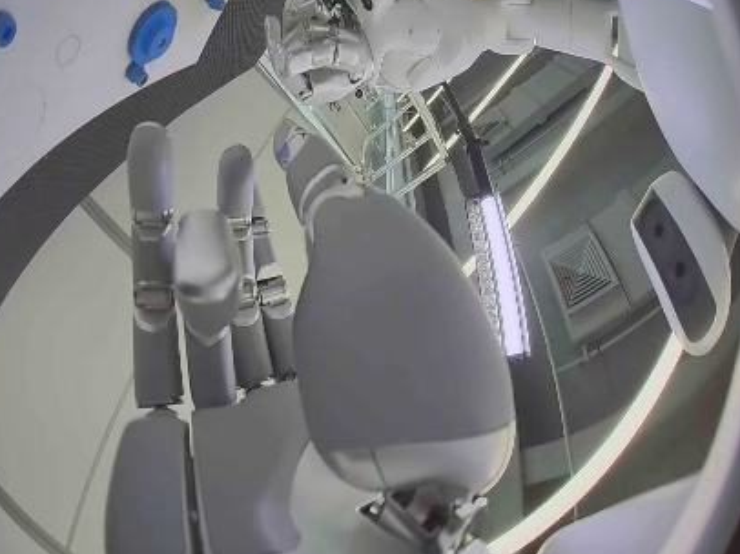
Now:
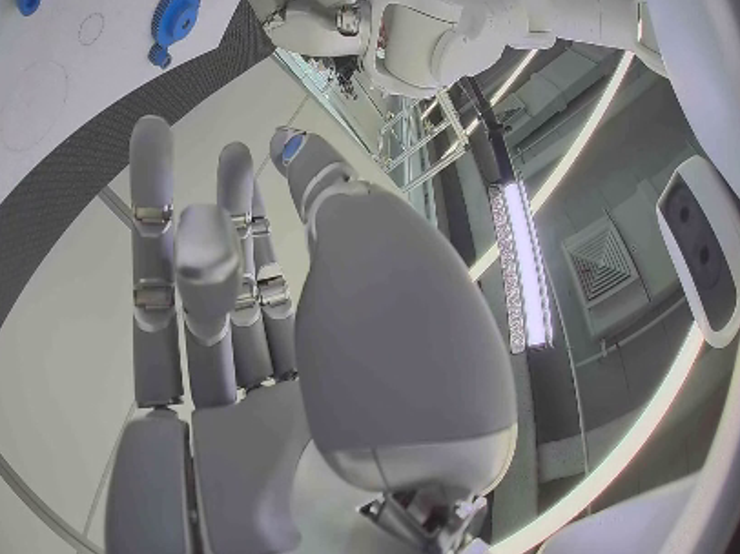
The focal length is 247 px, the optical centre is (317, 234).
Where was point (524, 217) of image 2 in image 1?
[500, 229]
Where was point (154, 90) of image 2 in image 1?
[131, 106]
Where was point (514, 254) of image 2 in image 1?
[491, 264]
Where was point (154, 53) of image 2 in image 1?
[130, 71]
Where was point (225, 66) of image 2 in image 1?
[204, 80]
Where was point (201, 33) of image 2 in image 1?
[178, 51]
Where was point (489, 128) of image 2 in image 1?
[467, 143]
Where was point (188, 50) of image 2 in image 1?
[165, 67]
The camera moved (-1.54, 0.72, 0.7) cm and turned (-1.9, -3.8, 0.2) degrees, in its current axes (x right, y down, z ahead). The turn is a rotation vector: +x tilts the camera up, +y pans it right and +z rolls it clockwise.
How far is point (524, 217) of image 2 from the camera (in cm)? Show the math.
Match in image 1: (500, 229)
Lens distortion: too large to triangulate
Depth ~ 52.0 cm
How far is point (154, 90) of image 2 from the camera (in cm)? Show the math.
Match in image 1: (131, 106)
Lens distortion: too large to triangulate
Depth ~ 28.0 cm
